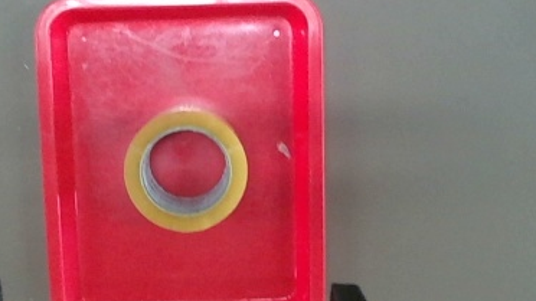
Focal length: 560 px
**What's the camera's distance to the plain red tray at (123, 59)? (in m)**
0.543 meters

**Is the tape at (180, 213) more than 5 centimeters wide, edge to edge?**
yep

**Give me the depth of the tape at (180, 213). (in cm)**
50.7 centimeters

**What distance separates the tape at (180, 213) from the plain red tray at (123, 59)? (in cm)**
15.8 centimeters

